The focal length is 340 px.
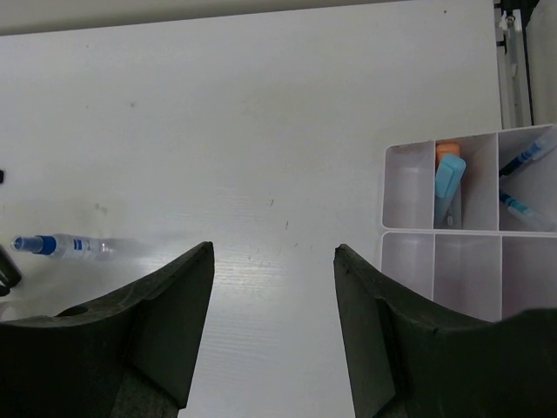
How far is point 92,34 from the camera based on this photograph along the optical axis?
57.1 cm

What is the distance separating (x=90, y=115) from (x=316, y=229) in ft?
1.33

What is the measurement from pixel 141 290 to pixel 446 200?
1.075ft

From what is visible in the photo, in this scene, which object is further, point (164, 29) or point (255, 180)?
point (164, 29)

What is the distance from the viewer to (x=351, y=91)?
0.47m

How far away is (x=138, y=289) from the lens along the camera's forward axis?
9.3 cm

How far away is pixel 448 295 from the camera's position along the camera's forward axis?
0.39 meters

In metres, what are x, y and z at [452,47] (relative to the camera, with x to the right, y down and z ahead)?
(0.223, -0.214, 0.454)

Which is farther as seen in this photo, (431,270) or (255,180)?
(255,180)

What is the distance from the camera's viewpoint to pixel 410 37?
468 millimetres

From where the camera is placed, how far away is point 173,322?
0.10 meters

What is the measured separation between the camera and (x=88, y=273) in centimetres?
48.9

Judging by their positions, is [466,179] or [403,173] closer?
[466,179]

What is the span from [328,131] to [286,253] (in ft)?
0.57

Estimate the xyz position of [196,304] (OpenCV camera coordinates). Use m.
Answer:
(-0.032, 0.035, 0.121)

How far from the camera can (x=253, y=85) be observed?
19.58 inches

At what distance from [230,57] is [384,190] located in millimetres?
318
